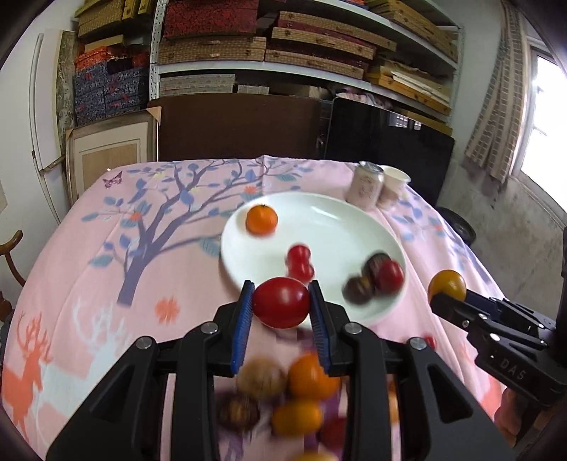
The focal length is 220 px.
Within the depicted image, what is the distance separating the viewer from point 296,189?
0.456m

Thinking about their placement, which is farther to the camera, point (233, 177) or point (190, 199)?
point (233, 177)

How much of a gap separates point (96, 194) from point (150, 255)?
0.917ft

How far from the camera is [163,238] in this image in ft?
0.967

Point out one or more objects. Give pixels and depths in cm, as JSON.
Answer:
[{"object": "white plate", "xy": [337, 227], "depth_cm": 36.5}]

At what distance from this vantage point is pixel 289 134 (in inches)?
41.53

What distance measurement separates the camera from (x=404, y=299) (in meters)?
0.266

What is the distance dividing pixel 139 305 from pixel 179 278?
0.063 m

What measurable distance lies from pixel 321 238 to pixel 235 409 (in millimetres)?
268

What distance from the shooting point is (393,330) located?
0.227 m

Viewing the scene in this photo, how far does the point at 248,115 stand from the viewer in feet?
3.170

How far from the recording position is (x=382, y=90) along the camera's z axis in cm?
97.5

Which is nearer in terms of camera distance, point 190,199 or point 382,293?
point 382,293

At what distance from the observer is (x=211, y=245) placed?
0.300 meters

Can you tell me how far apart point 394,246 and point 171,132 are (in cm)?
108.8

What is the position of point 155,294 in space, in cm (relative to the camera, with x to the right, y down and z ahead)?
(-15.1, 7.3, 22.5)

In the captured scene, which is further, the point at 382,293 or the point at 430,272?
the point at 430,272

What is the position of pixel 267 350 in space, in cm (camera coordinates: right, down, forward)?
(-1.3, 11.9, 19.8)
